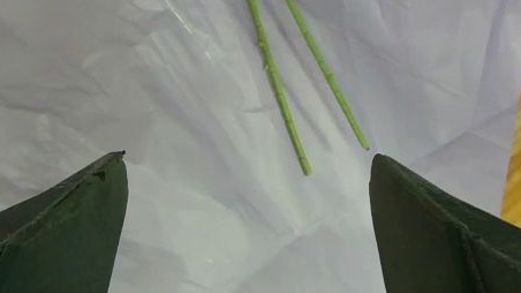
(1) By how much, and which way, is the wrapping paper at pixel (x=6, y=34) off to the side of the gripper? (in m)
Solution: left: 0.151
(2) How far forward must the end effector still travel before its fingertips draw even with the wrapping paper? (in m) Number only.
Solution: 0.146
